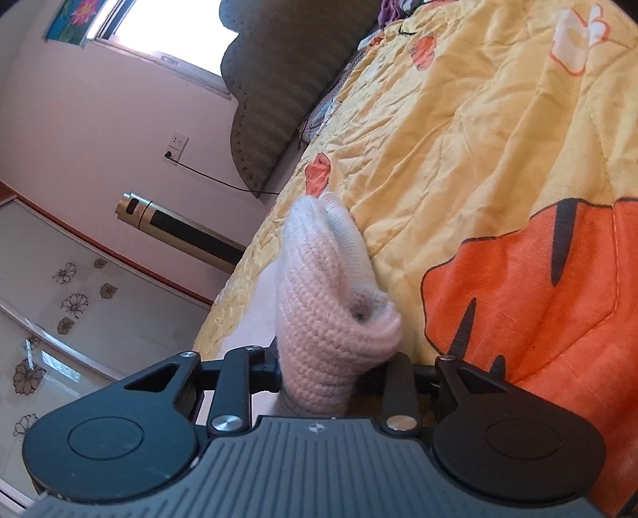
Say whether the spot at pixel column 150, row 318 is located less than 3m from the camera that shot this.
yep
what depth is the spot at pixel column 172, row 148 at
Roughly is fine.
1.4m
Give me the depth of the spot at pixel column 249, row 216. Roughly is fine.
1.6m
